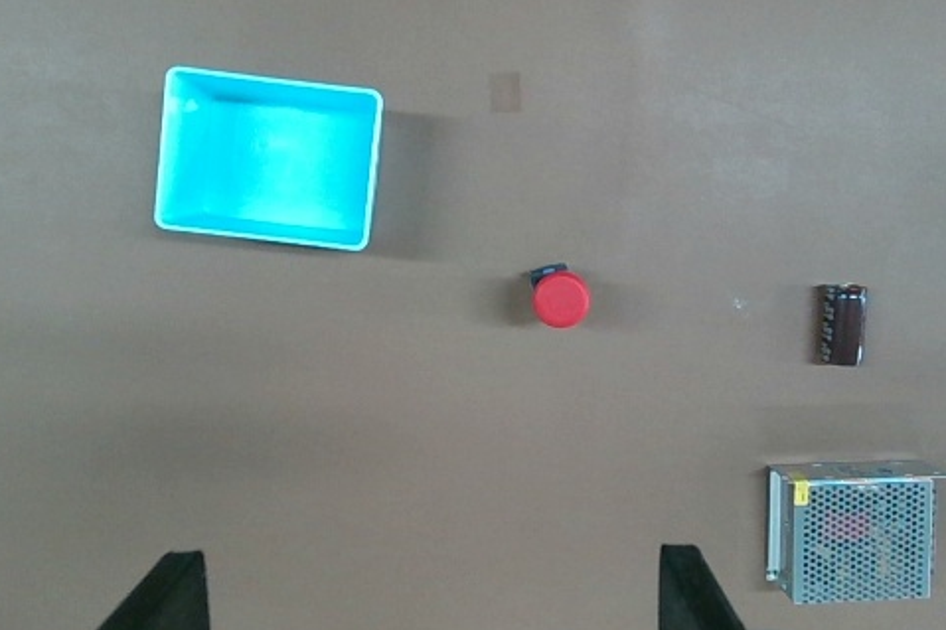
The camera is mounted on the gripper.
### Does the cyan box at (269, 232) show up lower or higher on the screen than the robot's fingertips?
higher

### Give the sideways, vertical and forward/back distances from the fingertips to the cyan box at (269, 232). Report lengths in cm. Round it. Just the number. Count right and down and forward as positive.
(-14, -6, 39)

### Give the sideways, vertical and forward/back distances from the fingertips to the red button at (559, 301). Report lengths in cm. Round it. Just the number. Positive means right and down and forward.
(6, -1, 36)

